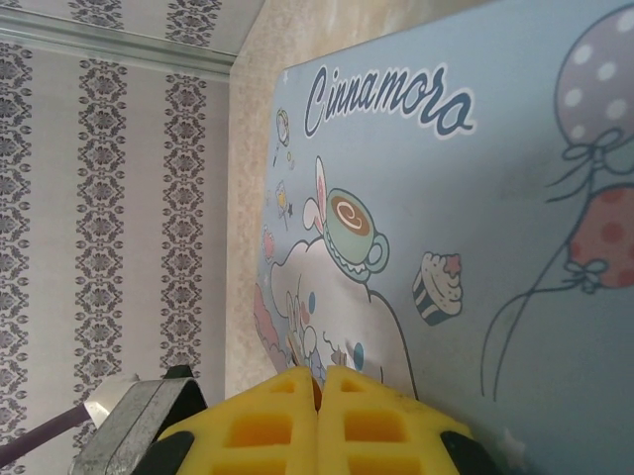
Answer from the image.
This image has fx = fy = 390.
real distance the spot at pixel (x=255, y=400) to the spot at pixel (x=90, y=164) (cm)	69.1
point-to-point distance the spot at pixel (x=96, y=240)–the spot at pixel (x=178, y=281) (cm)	14.9
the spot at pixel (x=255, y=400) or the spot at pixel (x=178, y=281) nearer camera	spot at pixel (x=255, y=400)
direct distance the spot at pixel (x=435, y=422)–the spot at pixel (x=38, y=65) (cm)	77.4
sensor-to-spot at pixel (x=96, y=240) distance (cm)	64.4
